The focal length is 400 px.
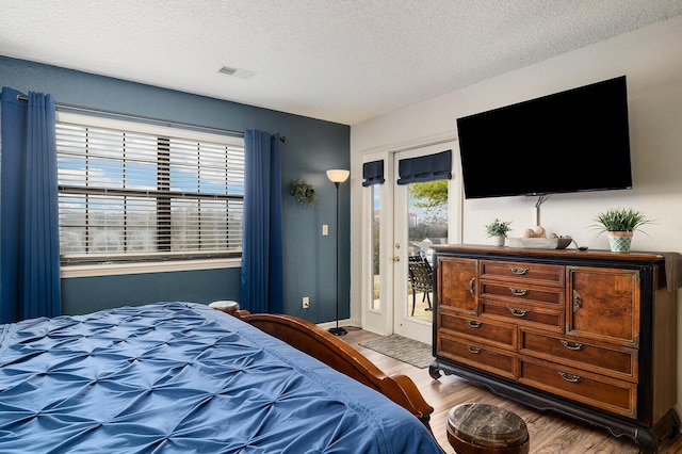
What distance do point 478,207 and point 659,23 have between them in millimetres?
1701

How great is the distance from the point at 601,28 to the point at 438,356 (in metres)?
2.58

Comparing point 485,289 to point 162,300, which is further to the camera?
point 162,300

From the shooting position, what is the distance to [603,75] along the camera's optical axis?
2758 millimetres

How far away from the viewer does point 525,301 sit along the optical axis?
105 inches

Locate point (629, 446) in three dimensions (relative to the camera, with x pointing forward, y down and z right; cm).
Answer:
(228, 125, 164)

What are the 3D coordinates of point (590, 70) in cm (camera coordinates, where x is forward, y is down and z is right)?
(282, -110, 177)

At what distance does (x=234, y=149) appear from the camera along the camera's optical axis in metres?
4.11

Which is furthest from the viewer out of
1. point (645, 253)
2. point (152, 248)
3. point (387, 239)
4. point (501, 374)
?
point (387, 239)

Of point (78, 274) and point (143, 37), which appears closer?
point (143, 37)

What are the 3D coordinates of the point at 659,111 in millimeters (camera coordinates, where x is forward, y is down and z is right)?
(2525, -732, 2014)

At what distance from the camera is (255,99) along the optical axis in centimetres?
398

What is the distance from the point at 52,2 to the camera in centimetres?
227

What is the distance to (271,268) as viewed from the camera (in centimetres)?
416

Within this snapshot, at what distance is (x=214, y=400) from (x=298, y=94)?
3228 mm

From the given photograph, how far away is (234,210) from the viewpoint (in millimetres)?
4113

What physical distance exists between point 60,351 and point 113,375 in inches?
18.1

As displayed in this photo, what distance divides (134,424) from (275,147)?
350 cm

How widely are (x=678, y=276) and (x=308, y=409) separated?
241 centimetres

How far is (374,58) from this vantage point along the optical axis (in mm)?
3012

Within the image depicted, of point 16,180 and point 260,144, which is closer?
point 16,180

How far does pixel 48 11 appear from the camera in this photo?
2.35 meters

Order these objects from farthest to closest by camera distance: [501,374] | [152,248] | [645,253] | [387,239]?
1. [387,239]
2. [152,248]
3. [501,374]
4. [645,253]
